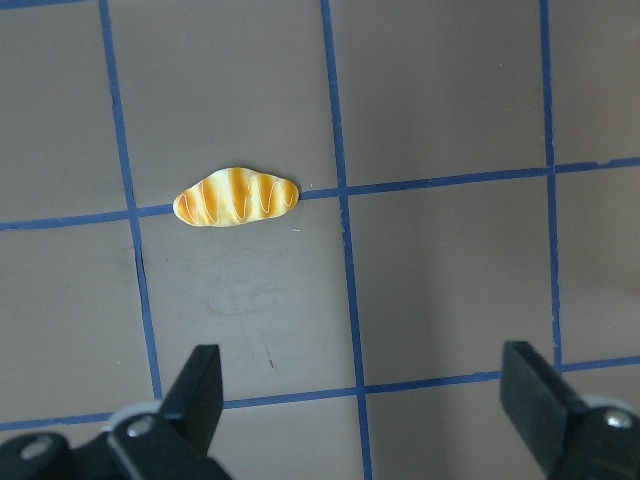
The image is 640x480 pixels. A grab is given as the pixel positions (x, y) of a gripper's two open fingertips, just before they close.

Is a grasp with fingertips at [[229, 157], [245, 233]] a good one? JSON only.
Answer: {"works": true}

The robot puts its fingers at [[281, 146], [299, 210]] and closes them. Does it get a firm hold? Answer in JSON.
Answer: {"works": false, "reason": "slips"}

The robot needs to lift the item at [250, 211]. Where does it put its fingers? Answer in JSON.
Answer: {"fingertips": [[229, 158], [245, 231]]}

